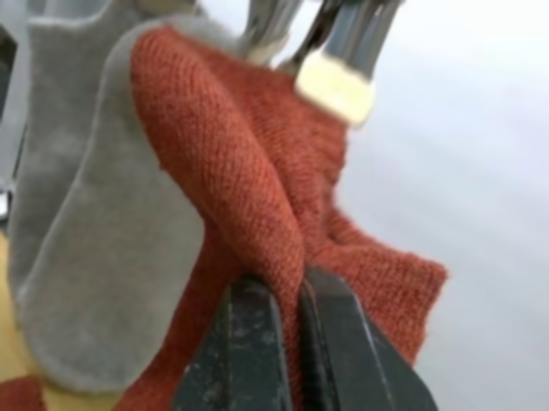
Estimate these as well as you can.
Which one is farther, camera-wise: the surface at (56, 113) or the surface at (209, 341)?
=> In terms of distance to the camera, between the surface at (56, 113) and the surface at (209, 341) the larger belongs to the surface at (56, 113).
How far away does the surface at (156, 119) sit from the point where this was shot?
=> The surface at (156, 119) sits 0.097 metres from the camera.
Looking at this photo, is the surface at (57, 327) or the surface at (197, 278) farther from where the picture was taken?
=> Looking at the surface at (57, 327) and the surface at (197, 278), the one further back is the surface at (57, 327).
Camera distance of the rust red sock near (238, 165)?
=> The scene depth at the rust red sock near (238, 165) is 0.093 metres.
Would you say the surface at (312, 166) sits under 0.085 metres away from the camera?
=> No
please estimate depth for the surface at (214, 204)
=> The scene depth at the surface at (214, 204) is 0.093 metres.
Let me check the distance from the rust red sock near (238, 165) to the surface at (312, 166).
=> The Euclidean distance from the rust red sock near (238, 165) to the surface at (312, 166) measures 0.022 metres.
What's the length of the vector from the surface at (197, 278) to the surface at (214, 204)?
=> The straight-line distance between the surface at (197, 278) and the surface at (214, 204) is 0.022 metres.
